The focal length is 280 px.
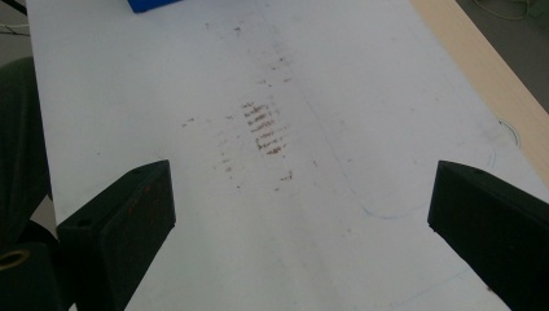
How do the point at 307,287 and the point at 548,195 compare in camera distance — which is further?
the point at 548,195

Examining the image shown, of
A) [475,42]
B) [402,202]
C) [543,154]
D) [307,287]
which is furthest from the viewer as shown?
[475,42]

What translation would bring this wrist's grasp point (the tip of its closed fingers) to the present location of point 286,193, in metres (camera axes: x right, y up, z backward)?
(0.005, -0.035, -0.189)

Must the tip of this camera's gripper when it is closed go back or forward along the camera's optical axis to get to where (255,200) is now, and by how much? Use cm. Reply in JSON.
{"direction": "forward", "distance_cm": 18.7}

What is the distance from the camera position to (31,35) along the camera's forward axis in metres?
0.368

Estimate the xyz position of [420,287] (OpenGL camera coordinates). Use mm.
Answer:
(143, -129, -273)

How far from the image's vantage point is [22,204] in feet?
1.435

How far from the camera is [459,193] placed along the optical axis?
0.083m

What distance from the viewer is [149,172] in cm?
8.2

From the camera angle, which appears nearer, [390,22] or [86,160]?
[86,160]

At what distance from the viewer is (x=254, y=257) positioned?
28.0 cm

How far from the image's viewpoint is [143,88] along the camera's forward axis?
34.3cm

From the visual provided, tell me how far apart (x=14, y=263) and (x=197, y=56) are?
1.135ft

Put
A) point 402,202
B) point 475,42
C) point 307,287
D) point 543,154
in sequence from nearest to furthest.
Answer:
point 307,287, point 402,202, point 543,154, point 475,42

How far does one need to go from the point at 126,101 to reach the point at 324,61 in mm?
250

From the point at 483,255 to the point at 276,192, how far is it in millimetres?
234

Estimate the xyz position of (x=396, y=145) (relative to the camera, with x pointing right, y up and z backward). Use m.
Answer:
(0.141, 0.011, -0.323)

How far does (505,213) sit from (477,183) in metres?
0.011

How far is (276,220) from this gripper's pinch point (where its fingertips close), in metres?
0.190

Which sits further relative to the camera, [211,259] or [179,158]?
[179,158]

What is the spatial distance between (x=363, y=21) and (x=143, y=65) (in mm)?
299

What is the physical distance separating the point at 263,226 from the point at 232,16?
28.4 cm

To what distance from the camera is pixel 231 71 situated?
0.354 meters

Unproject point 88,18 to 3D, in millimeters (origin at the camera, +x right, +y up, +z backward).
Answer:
(-252, 185, -380)

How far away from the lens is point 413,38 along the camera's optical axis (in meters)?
0.377

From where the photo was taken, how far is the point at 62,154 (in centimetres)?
31.2

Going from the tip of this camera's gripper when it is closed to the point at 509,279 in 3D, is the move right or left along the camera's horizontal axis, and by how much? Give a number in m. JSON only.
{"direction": "right", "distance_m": 0.048}
